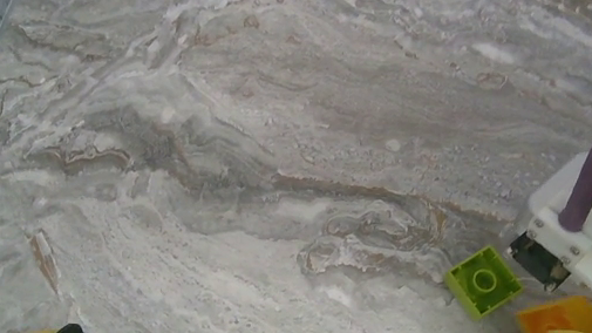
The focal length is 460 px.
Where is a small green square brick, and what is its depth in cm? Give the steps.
Pixel: (481, 281)
Edges: (457, 298), (507, 267)
Size in pixels = sqrt((507 - 457)^2 + (298 - 267)^2) = 59 px
Physical size: about 3.5 cm
Depth = focal length * physical size / size in pixels = 460 * 3.5 / 59 = 27.3 cm
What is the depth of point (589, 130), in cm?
32.4
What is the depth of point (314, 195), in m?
0.326
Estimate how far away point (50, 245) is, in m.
0.331
